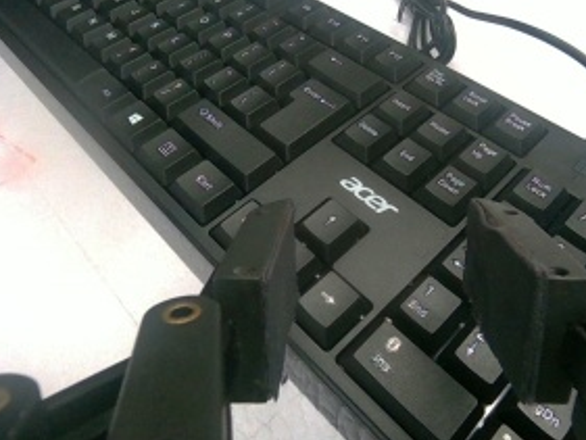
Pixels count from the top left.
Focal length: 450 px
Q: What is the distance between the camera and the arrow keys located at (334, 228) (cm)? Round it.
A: 14 cm
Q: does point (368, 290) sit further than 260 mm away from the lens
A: no
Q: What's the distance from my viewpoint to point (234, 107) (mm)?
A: 181 mm
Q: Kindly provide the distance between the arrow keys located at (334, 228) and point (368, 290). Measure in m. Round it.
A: 0.02 m
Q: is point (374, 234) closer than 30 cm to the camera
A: yes
